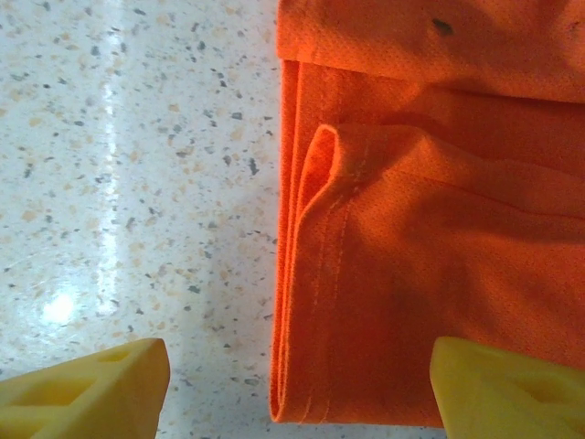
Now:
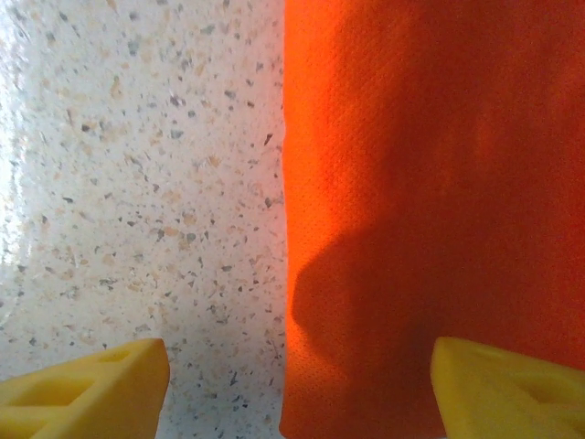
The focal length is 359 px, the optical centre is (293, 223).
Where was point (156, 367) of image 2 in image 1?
on the gripper
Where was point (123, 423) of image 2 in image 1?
on the gripper
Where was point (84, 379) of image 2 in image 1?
on the gripper
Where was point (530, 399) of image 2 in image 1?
on the gripper
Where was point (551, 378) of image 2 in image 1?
on the gripper
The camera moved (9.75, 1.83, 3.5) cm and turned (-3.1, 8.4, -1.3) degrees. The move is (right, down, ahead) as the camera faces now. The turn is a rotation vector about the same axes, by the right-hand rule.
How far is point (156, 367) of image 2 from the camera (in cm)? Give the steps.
Match in image 1: it moves with the camera, so can't triangulate
Depth by eye: about 8.7 cm
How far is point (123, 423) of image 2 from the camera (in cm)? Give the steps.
Match in image 1: it moves with the camera, so can't triangulate
Depth by eye: about 7.2 cm
